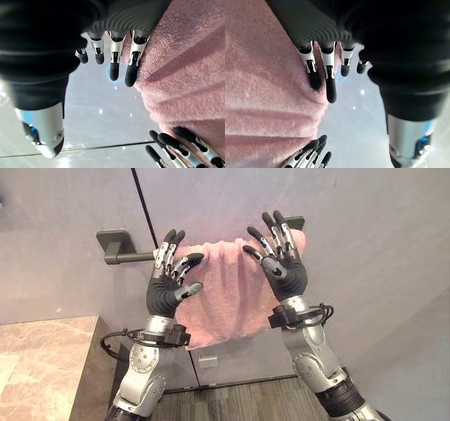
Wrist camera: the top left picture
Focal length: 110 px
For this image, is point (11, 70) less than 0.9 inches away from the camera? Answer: nope
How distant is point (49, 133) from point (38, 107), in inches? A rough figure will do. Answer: Best guess: 1 inch.
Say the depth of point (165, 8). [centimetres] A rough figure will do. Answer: Point (165, 8) sits about 7 centimetres away.
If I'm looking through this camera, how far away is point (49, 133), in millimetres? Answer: The depth is 80 millimetres.
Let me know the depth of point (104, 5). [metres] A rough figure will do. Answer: The depth is 0.06 metres.
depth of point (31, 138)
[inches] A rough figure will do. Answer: Around 3 inches.
